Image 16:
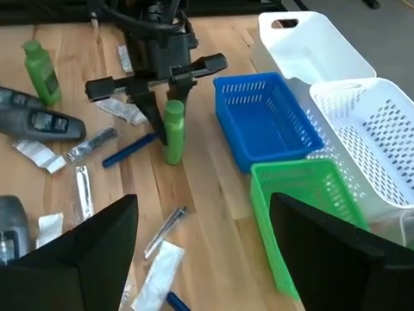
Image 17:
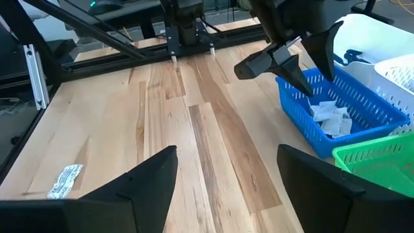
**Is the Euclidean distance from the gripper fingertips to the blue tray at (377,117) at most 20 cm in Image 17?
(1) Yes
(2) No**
(2) No

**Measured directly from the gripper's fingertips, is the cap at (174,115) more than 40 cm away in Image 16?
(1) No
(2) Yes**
(1) No

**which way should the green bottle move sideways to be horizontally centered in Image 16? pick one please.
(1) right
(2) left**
(1) right

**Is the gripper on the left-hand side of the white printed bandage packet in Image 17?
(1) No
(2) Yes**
(1) No

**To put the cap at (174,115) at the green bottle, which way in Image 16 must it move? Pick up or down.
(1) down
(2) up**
(2) up

